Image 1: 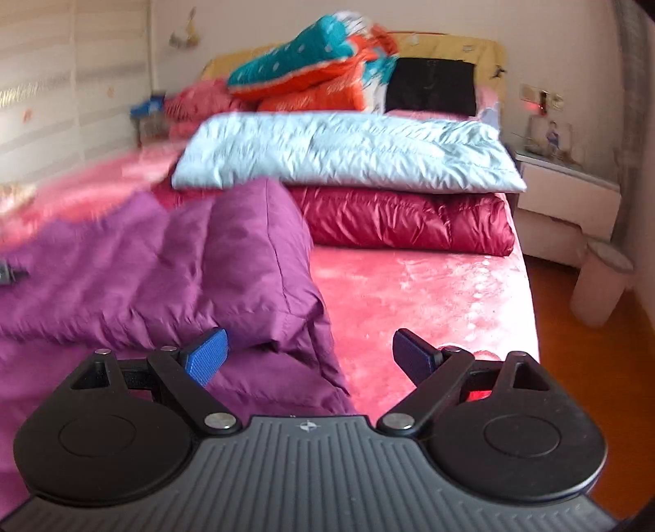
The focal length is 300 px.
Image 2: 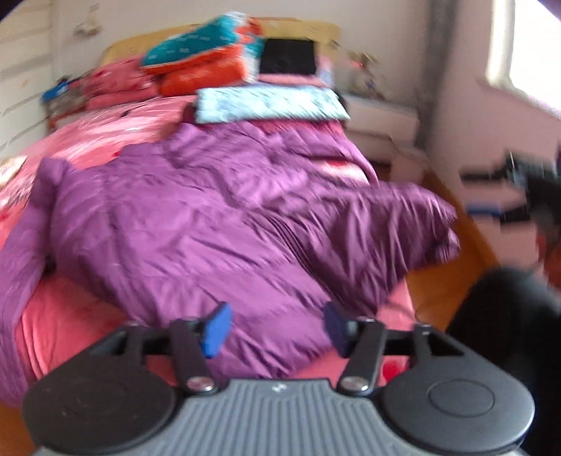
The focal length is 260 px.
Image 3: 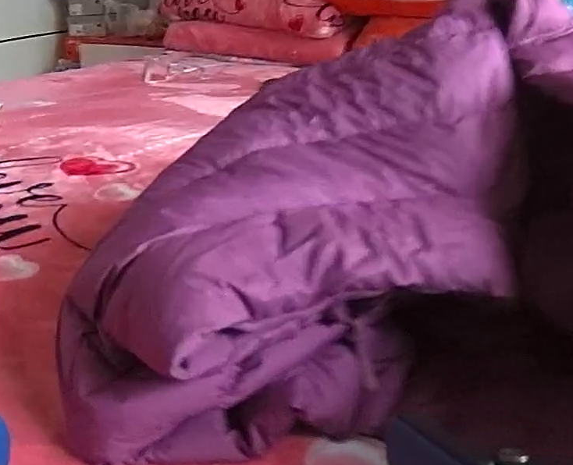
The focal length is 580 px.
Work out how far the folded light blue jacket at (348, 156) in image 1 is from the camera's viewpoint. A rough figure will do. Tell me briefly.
Roughly 0.30 meters.
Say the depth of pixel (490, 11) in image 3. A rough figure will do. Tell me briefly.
Depth: 0.33 meters.
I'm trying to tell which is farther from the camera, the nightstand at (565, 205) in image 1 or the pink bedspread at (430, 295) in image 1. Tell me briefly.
Looks like the nightstand.
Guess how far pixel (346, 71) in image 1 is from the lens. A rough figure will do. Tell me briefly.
About 0.92 meters from the camera.
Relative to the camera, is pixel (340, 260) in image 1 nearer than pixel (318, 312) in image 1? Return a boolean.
False
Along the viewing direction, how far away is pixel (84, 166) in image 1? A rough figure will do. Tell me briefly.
About 1.69 meters.
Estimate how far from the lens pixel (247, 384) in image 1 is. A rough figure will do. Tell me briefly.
Looks like 0.14 meters.
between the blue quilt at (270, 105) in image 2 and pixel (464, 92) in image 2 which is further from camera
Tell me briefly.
My answer is pixel (464, 92) in image 2.
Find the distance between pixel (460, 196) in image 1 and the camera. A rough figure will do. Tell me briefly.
Roughly 0.30 meters.
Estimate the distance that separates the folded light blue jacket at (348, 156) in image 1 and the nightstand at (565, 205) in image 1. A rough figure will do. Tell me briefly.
About 1.15 meters.
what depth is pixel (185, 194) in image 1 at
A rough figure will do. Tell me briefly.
0.34 meters from the camera.
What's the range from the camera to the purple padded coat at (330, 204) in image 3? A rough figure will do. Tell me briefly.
It's about 0.27 meters away.
